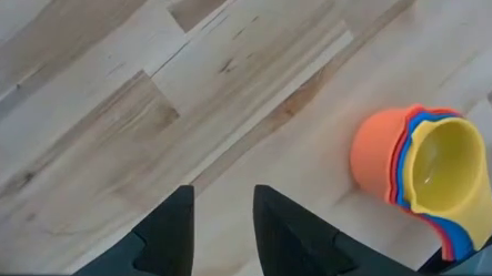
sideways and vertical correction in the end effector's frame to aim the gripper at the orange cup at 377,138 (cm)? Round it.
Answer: right: 13 and down: 4
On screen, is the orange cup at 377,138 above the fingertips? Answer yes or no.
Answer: yes
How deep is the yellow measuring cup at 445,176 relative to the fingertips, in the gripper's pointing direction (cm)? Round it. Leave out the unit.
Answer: 16
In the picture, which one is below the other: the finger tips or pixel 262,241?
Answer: pixel 262,241
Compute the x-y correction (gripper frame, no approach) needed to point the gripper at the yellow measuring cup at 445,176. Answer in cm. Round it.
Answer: right: 19 and down: 7
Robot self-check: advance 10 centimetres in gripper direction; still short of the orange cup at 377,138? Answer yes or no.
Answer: yes
